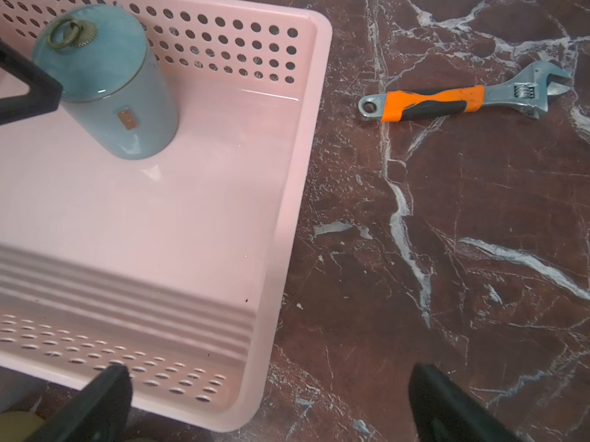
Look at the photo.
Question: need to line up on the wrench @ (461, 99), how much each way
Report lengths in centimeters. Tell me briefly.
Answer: Translate 17.8 cm right and 5.1 cm up.

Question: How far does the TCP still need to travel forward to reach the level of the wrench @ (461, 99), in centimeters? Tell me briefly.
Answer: Approximately 22.9 cm.

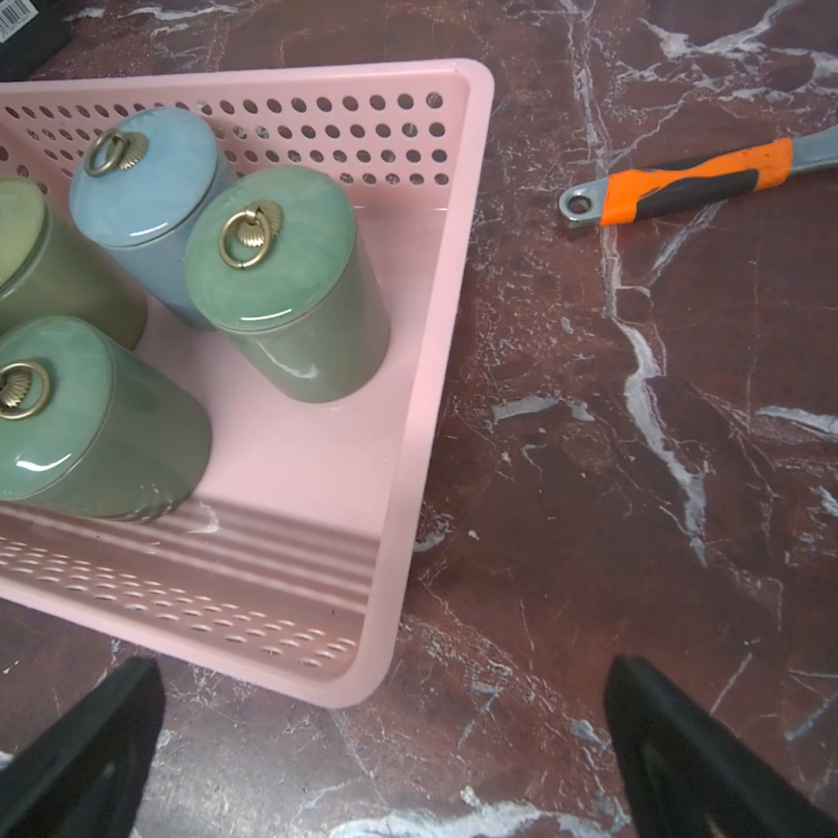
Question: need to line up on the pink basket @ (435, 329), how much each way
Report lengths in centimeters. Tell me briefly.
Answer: Translate 1.9 cm right and 3.5 cm up.

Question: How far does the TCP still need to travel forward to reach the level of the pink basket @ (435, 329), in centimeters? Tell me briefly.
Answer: Approximately 11.0 cm.

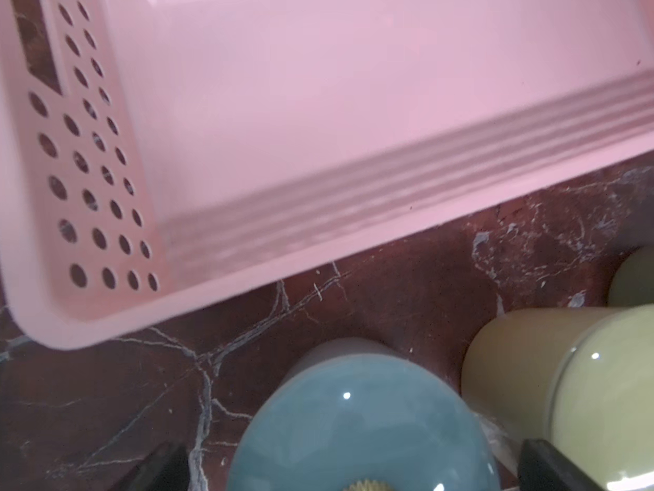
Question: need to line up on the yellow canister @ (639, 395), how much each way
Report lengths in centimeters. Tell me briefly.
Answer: Translate 8.5 cm right and 0.6 cm up.

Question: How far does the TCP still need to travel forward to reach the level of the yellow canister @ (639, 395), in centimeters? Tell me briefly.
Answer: Approximately 1.4 cm.

